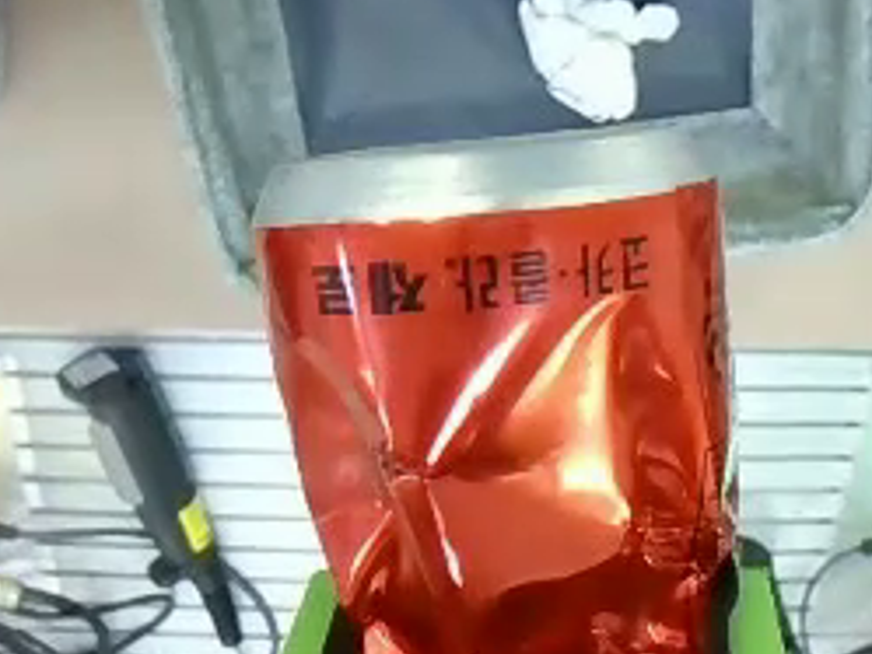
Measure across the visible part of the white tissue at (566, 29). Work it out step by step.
Actual size ≈ 5.4 cm
Opposite edges: (520, 4), (630, 64)
Apparent size = √((630 - 520)² + (64 - 4)²) = 125 px
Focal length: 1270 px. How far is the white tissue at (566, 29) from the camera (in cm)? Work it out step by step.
Distance = focal length × actual size / apparent size = 1270 × 5.4 / 125 = 54.9 cm
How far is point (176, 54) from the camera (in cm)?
49.1
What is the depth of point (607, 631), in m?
0.14
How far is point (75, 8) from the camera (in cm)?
51.5
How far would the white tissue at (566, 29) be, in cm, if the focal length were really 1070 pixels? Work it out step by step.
Distance = focal length × actual size / apparent size = 1070 × 5.4 / 125 = 46.2 cm
